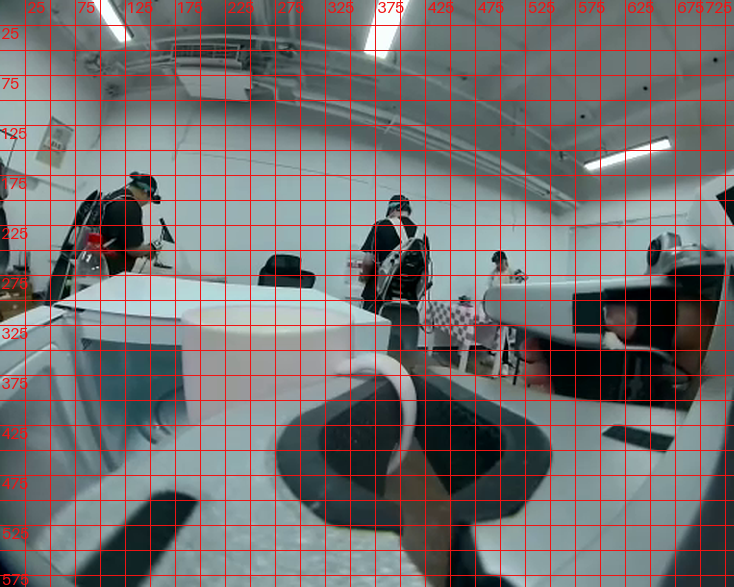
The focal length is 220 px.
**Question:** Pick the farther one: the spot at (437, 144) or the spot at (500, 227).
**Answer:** the spot at (500, 227)

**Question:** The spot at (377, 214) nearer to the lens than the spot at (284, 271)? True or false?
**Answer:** false

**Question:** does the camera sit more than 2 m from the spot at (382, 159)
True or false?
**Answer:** true

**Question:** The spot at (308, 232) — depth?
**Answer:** 2.46 m

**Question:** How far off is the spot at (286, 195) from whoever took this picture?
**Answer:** 2.36 m

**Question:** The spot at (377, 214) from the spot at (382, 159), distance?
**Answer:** 0.75 m

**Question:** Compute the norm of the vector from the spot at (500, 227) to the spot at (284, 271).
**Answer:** 3.11 m

